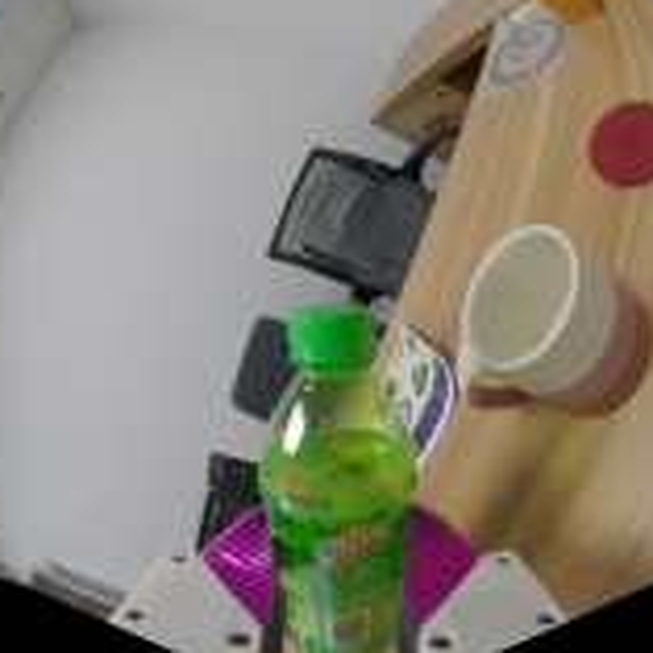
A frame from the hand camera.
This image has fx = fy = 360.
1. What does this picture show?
A gripper with purple fingers holds a bottle of green drink beside a wooden table with a mug on it, with dark chairs and a pale wall in the background.
2. How far away does the white cup at pixel (542, 314) sit from the point where this was shot (m)?
0.18 metres
3. For the surface at (85, 139) and the green plastic bottle at pixel (343, 497), which is farther from the camera?
the surface at (85, 139)
4. So how far away from us is the black office chair at pixel (363, 214) in this picture (m)?
0.97 metres
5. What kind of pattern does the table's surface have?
It has a light wood-grain pattern.
